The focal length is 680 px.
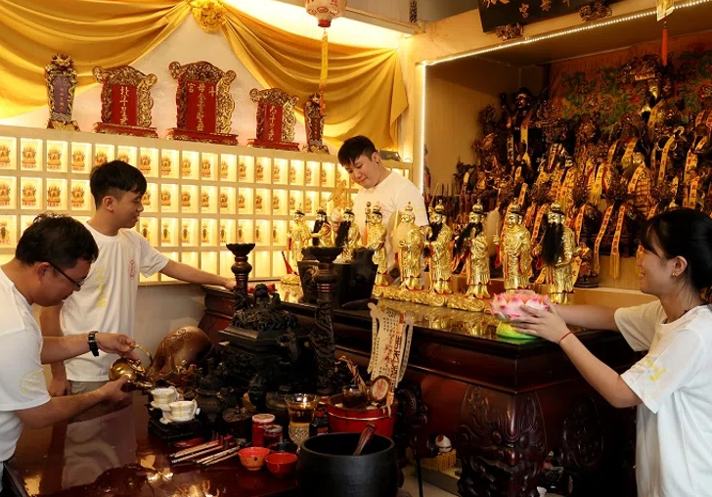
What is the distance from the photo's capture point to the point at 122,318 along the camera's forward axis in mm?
3116

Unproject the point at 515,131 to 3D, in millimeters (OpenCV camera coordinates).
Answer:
(1397, -1020, 5905)

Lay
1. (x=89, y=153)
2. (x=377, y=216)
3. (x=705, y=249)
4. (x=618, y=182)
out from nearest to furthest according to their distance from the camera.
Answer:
(x=705, y=249)
(x=377, y=216)
(x=89, y=153)
(x=618, y=182)

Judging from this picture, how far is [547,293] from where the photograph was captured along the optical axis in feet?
7.59

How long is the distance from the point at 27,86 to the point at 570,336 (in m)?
3.39

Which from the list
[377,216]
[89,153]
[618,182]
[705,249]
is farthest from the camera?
[618,182]

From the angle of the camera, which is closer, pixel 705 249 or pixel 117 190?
pixel 705 249

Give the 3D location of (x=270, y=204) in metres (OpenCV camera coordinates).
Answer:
(-0.57, -0.29, 4.58)

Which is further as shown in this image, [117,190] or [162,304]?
[162,304]

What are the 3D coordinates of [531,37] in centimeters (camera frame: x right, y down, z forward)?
(120, -143, 461)

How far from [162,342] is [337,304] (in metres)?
1.02

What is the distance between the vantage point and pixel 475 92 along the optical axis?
5.94 metres

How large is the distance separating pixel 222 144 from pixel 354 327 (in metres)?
2.42

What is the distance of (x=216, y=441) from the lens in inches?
80.2

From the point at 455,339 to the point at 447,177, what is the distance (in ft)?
13.5

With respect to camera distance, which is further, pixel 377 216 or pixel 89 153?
pixel 89 153

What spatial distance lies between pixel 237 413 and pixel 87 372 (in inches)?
45.8

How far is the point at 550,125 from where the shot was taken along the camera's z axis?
556 centimetres

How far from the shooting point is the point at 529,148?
5746 millimetres

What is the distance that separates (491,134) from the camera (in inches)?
231

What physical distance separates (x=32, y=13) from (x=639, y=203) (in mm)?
4013

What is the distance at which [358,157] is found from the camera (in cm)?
374

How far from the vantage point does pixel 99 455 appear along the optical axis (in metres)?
1.98
